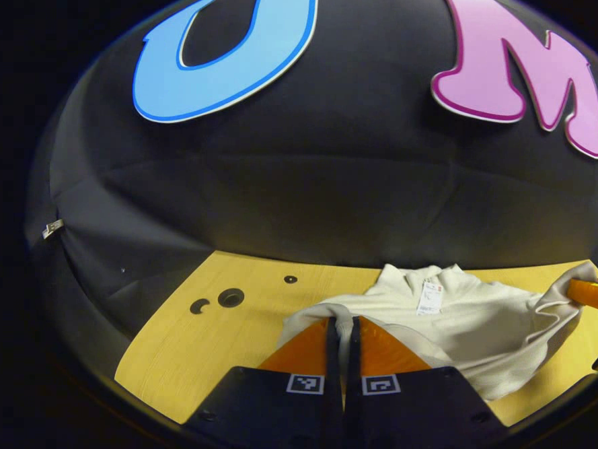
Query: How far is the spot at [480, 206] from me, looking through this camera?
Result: The distance between the lens and the spot at [480, 206] is 21.3 cm.
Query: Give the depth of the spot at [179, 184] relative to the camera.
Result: Seen from the camera, the spot at [179, 184] lies at a depth of 33.5 cm.
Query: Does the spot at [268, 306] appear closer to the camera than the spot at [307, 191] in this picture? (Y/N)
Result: N.
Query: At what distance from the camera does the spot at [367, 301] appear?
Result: Measured from the camera, the spot at [367, 301] is 31.3 cm away.
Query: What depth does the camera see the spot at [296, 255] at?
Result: The distance from the camera to the spot at [296, 255] comes out to 42.0 cm.
